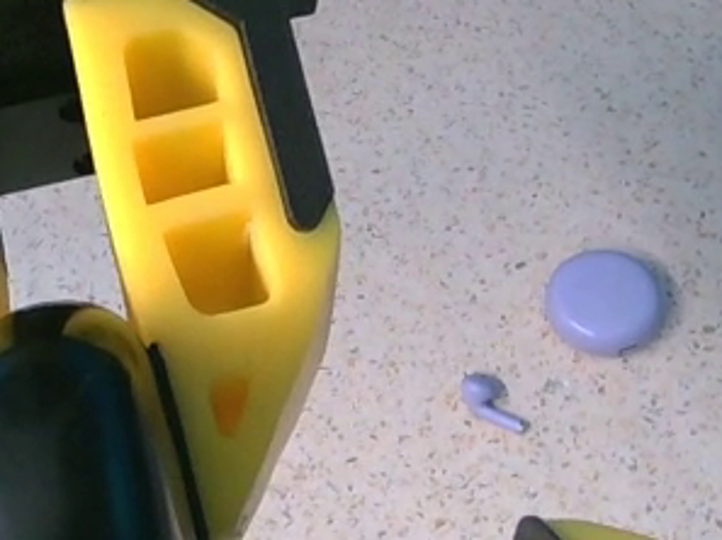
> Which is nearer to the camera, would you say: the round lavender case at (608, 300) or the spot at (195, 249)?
The nearer one is the spot at (195, 249).
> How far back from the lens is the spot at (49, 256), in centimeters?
52.5 centimeters or so.
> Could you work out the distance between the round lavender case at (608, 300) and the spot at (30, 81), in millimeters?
My estimate is 339 millimeters.
